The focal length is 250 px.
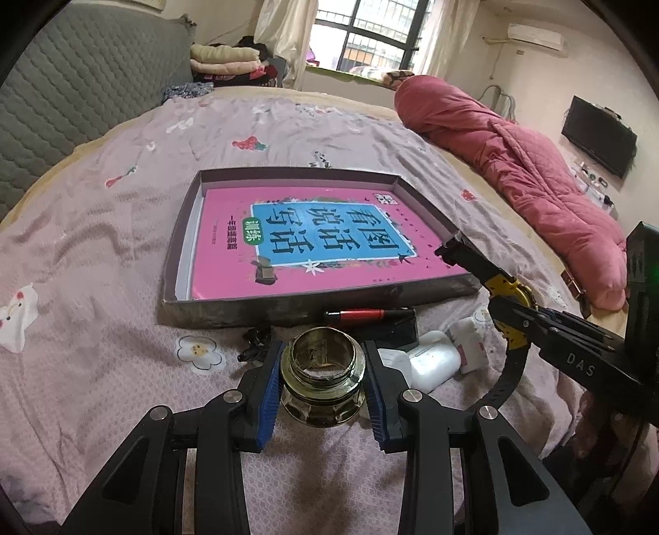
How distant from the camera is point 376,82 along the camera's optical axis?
87.53 inches

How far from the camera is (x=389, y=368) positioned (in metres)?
0.09

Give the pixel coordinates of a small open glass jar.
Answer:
(322, 383)

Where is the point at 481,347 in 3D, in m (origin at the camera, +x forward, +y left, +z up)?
(0.183, -0.133, -0.056)

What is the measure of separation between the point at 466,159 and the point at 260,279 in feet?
3.30

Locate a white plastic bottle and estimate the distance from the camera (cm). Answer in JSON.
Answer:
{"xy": [433, 362], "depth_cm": 18.0}

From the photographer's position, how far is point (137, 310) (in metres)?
0.15

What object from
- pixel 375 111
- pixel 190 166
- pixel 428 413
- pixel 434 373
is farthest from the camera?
pixel 375 111

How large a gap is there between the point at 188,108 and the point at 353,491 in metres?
0.93

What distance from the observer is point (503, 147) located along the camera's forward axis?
0.67 m

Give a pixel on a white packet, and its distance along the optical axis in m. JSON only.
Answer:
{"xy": [470, 342], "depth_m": 0.189}

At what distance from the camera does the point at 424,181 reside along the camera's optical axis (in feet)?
1.52

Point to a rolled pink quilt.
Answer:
[536,165]

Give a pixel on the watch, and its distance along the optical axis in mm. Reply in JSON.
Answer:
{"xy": [505, 284], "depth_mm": 161}

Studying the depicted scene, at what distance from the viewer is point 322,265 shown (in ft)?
0.75

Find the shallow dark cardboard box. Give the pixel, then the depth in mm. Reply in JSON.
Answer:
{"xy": [288, 307], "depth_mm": 167}

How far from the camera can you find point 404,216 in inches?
13.12

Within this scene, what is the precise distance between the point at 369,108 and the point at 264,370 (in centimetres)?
158.1

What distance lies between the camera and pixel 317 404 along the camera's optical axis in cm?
9.4

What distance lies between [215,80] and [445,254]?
75.06 inches

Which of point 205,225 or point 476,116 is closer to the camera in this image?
point 205,225

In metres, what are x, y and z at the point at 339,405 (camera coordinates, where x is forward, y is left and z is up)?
(0.097, -0.006, -0.051)

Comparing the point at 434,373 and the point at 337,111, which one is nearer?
the point at 434,373
